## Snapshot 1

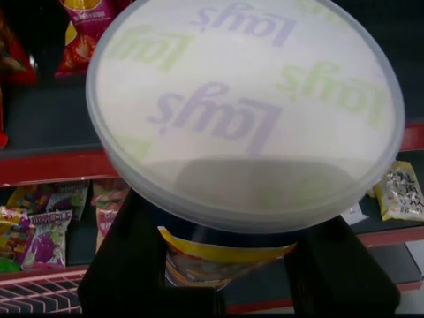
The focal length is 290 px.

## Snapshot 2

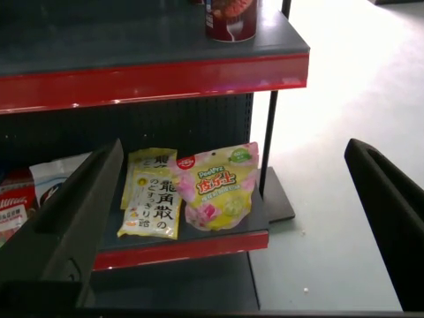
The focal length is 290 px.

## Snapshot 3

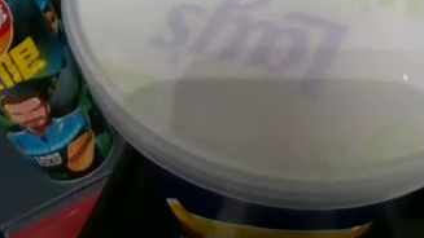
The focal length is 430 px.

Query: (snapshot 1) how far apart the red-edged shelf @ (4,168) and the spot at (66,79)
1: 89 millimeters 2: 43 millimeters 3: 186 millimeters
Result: 3
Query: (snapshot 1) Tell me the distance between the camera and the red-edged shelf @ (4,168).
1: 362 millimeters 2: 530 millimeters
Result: 1
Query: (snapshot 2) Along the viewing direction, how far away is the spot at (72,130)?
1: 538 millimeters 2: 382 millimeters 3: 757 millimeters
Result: 3
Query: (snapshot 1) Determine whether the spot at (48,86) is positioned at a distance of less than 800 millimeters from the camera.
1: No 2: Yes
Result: 2
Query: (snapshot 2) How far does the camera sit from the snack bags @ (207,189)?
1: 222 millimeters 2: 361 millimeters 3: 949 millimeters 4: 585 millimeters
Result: 4
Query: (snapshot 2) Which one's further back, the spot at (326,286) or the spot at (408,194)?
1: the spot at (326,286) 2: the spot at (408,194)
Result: 1
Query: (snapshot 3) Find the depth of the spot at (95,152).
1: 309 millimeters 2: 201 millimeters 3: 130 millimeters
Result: 1
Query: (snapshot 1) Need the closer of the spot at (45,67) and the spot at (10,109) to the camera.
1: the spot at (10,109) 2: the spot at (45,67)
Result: 1
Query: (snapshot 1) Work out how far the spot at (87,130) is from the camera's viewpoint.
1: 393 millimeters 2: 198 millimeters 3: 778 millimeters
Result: 1
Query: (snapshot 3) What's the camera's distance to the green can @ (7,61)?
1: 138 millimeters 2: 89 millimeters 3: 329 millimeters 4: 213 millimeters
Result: 4
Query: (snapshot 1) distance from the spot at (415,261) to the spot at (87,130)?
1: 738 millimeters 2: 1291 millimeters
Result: 2
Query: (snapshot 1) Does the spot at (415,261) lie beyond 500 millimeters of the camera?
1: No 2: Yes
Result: 2
